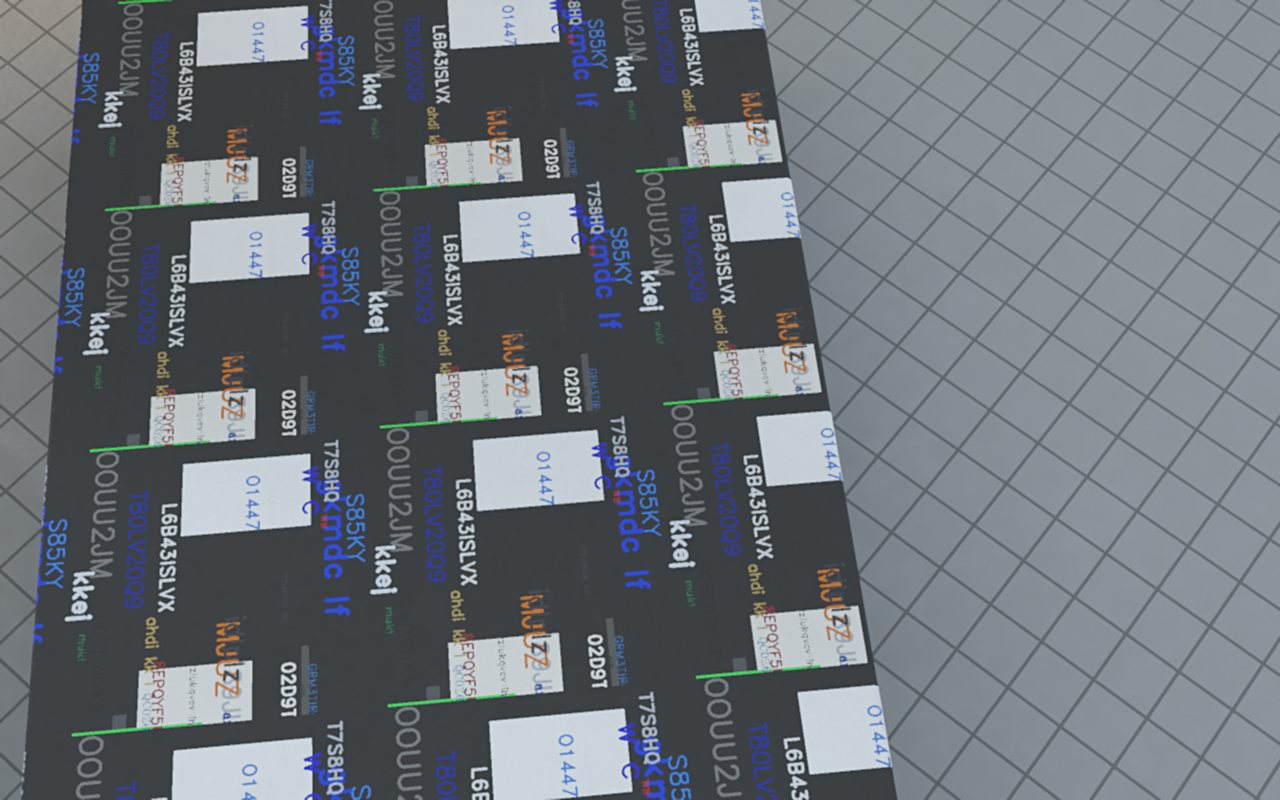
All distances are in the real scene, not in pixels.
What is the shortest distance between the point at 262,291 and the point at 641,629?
0.106 m

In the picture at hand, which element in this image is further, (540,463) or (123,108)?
(123,108)

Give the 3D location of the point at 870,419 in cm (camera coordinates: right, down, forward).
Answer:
(5.6, 0.5, 38.2)

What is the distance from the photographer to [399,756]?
281 mm

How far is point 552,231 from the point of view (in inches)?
13.04

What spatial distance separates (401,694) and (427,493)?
4.0 cm

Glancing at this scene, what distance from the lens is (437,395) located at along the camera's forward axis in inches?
12.33

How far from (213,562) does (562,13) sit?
0.148m

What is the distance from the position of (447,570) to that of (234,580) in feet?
0.131

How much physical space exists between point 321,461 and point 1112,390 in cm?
19.7

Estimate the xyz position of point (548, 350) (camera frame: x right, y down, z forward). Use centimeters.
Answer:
(-1.9, -1.0, 31.8)

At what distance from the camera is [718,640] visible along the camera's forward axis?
0.956 feet

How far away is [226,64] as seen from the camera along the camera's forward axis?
34.9 cm

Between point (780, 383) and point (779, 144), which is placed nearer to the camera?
point (780, 383)

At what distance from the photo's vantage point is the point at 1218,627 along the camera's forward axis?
1.180ft

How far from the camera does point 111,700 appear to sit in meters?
0.284

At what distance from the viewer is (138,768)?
279 millimetres

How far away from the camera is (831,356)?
39.0cm

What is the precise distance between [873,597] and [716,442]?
75 mm

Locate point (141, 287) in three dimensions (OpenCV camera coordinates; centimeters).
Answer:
(-10.3, -2.3, 32.3)

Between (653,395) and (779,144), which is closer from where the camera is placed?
(653,395)
